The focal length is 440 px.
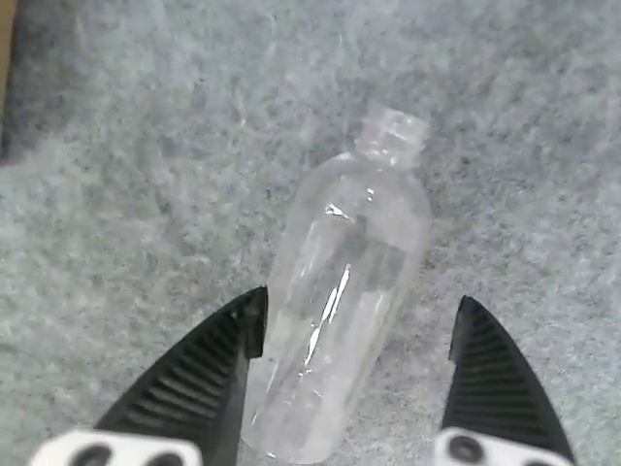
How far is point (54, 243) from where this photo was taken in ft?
0.50

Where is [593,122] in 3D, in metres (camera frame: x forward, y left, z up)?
(0.155, -0.097, 0.039)

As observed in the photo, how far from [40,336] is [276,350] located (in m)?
0.09

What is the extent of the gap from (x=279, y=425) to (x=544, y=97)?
0.15m

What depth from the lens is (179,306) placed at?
0.16 meters

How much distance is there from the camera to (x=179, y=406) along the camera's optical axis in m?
0.09

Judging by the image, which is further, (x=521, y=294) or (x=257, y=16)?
(x=521, y=294)

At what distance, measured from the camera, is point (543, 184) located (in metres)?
0.16

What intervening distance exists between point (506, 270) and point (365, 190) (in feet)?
0.21

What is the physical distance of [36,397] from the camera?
171 millimetres

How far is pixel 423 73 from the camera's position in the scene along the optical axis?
0.14 meters

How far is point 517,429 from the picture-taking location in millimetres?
81

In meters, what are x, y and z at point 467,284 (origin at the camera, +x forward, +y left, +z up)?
(0.169, -0.057, -0.020)

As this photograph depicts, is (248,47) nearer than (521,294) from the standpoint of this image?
Yes

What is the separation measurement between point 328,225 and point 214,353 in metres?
0.06

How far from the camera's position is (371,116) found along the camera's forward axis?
5.80 inches
